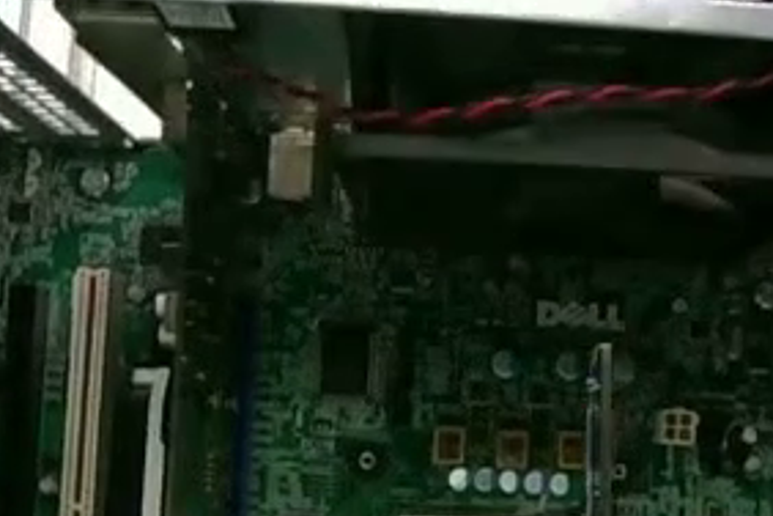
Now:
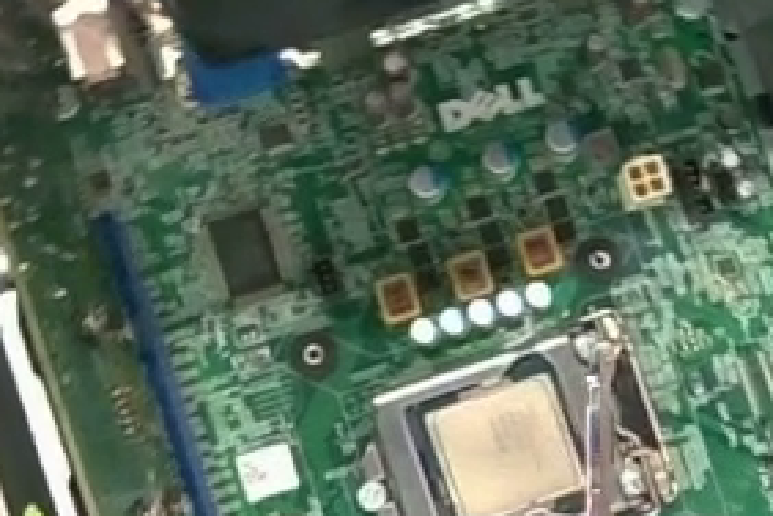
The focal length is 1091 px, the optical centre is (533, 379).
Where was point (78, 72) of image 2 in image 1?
[274, 188]
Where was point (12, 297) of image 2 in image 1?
[166, 373]
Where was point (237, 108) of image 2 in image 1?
[381, 245]
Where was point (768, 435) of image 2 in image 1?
out of view
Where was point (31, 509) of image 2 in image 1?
out of view
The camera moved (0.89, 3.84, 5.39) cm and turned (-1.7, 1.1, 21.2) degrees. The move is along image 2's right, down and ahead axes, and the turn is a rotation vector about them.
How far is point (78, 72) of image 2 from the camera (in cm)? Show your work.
In image 1: (274, 188)
Lens distortion: small
Corrected for the turn = (274, 188) rotated by (1.7, -1.1, -21.2) degrees = (193, 266)
Parallax in y = 266 - 72 = 194 px
Pixels from centre = 266 - 379 = -113 px
Depth = (focal length * move down - pixels from centre * move ahead) / parallax = (1091 * 3.84 - (-113) * 5.39) / 194 = (4189.44 - (-609.07)) / 194 = 4798.51 / 194 = 24.7 cm
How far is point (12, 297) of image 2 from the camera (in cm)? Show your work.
In image 1: (166, 373)
Lens distortion: small
Corrected for the turn = (166, 373) rotated by (1.7, -1.1, -21.2) degrees = (160, 479)
Parallax in y = 479 - 297 = 182 px
Pixels from centre = 479 - 379 = 100 px
Depth = (focal length * move down - pixels from centre * move ahead) / parallax = (1091 * 3.84 - 100 * 5.39) / 182 = (4189.44 - 539) / 182 = 3650.44 / 182 = 20.1 cm
